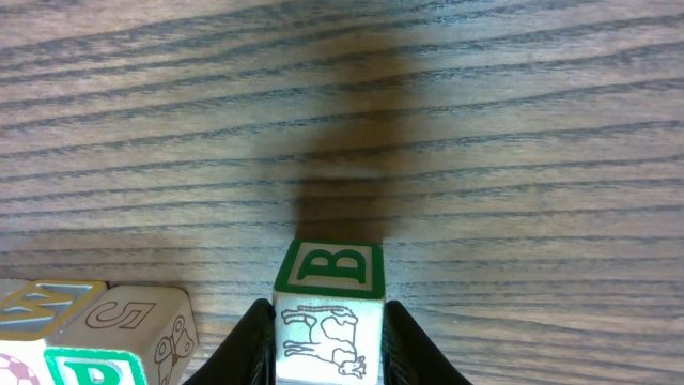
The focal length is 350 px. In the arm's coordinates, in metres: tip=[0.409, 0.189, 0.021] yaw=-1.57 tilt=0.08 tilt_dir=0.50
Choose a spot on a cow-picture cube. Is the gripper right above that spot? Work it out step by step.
Cow-picture cube: at (328, 289)
Spot straight below the gripper: (338, 318)
Offset right in the image ≈ -0.002 m
Offset up in the image ≈ 0.012 m
Image right, in the arm's axes = (cos(yaw), sin(yaw)) = (cos(-1.57), sin(-1.57)) = (0.001, -1.000)
Image up, in the arm's axes = (-sin(yaw), cos(yaw)) = (1.000, 0.001)
Move = offset right × image right + offset up × image up = -0.002 × (0.001, -1.000) + 0.012 × (1.000, 0.001) = (0.012, 0.002) m
New position = tip + move = (0.409, 0.189) + (0.012, 0.002) = (0.421, 0.191) m
Length of the move = √(0.012² + 0.002²) = 0.012 m
Lined up (within 0.02 m)? 0.012 < 0.02, so yes
